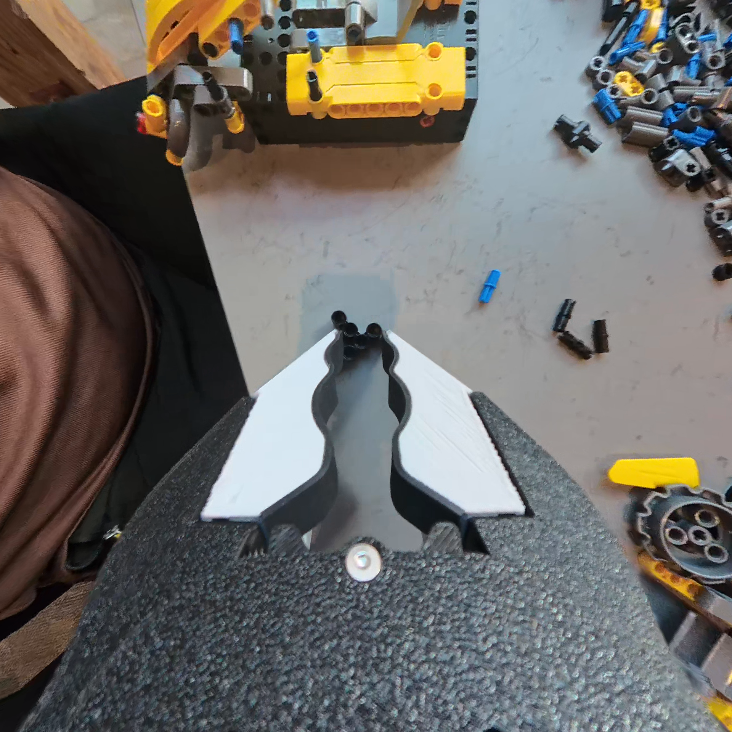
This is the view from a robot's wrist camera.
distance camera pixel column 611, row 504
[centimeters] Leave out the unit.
14.7
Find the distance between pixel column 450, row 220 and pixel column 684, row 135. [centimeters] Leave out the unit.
11.6
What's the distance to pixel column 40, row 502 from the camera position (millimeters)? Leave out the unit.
191
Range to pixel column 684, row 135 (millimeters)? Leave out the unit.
147
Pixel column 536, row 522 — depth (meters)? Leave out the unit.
0.062
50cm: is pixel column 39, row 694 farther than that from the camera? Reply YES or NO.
NO
